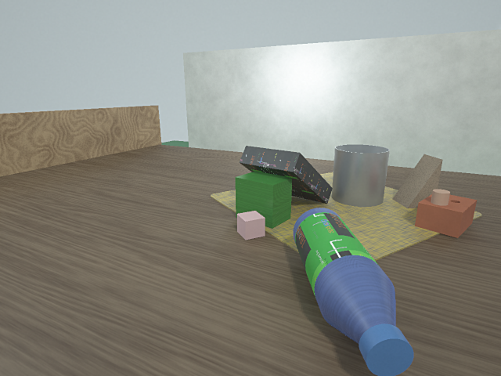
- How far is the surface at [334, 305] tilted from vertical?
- 15 degrees.
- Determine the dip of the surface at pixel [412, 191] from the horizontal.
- 60 degrees.
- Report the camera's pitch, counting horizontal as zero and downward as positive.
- 17 degrees.
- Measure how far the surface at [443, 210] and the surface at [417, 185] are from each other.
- 115 millimeters.
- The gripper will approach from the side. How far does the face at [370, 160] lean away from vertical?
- 0 degrees.
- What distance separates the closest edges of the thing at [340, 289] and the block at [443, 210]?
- 155 millimeters.
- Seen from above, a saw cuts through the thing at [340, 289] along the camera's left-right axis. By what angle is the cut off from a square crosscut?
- 2 degrees.
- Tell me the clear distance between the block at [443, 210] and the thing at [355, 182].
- 77 millimeters.
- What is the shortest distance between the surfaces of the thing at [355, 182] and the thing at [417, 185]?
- 19 millimeters.
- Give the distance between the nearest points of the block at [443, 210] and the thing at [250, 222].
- 224 millimeters.
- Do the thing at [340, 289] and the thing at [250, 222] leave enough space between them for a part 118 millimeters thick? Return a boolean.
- False
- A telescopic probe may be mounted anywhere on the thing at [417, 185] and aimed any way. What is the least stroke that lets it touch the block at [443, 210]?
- 27 millimeters.
